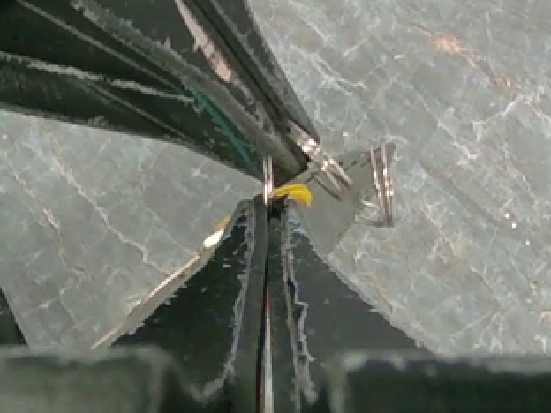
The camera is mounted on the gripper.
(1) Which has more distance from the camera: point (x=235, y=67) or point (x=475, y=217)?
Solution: Point (x=475, y=217).
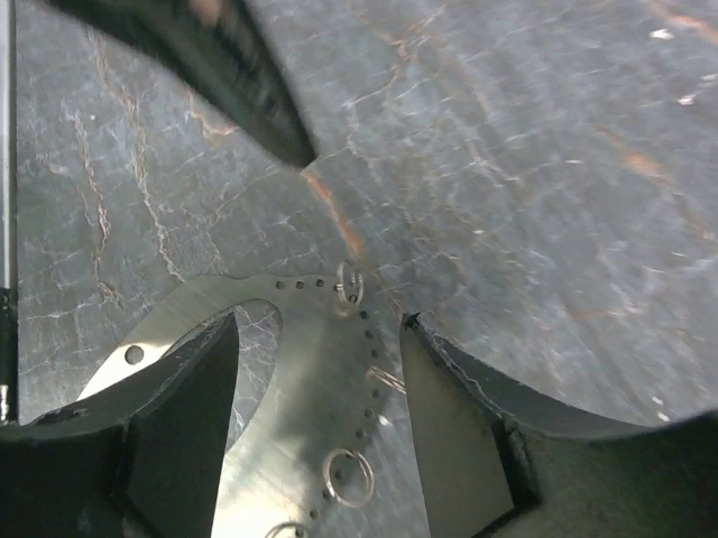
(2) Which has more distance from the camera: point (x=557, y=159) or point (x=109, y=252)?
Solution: Point (x=557, y=159).
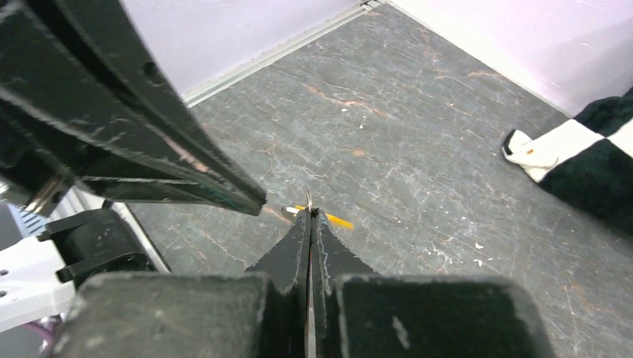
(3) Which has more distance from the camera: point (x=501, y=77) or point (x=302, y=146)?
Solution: Point (x=501, y=77).
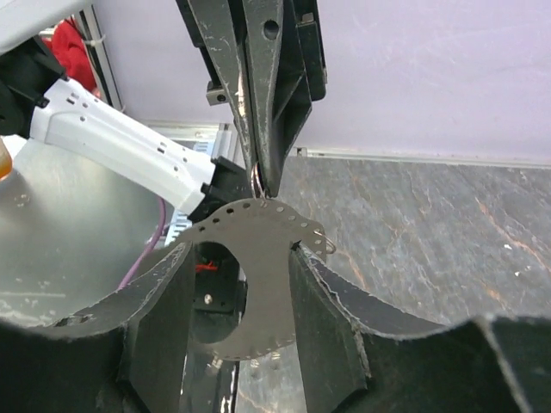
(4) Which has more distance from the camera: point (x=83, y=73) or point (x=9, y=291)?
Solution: Point (x=83, y=73).
